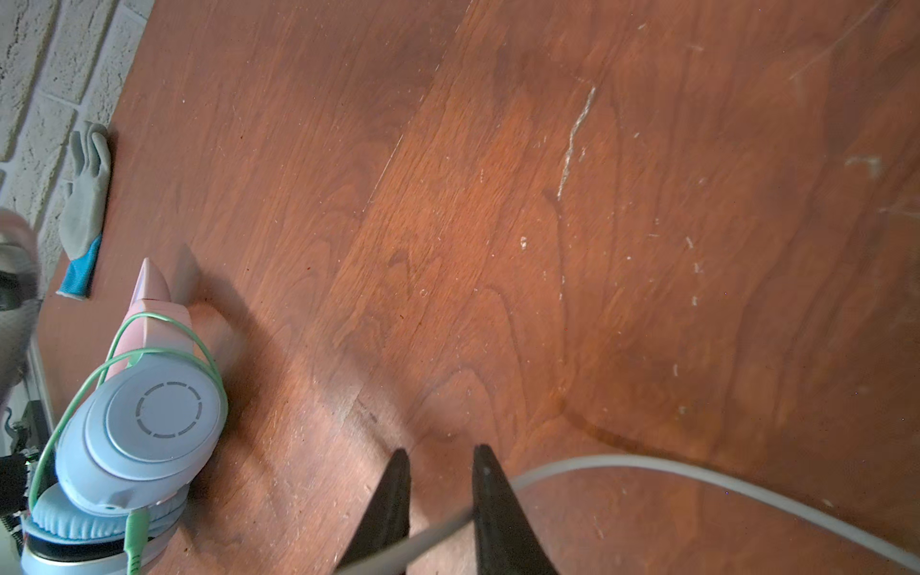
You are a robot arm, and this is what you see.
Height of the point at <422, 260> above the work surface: 0 cm
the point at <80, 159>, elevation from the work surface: 2 cm
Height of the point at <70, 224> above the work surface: 2 cm
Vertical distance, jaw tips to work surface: 7 cm
